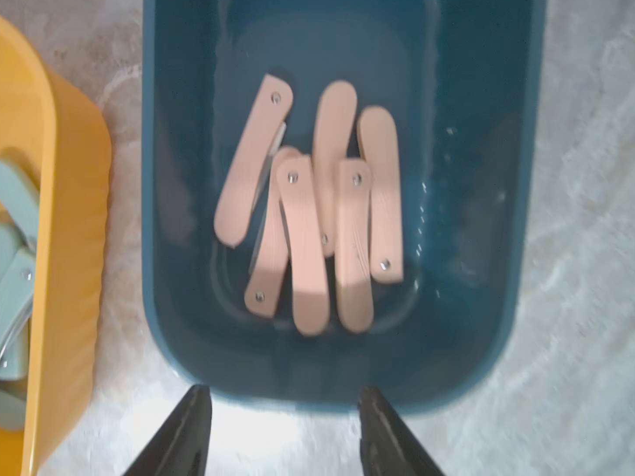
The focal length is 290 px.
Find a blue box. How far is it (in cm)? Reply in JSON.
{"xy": [183, 178], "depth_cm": 15.7}
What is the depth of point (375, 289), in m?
0.190
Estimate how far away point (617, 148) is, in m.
0.186
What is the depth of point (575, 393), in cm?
19.7
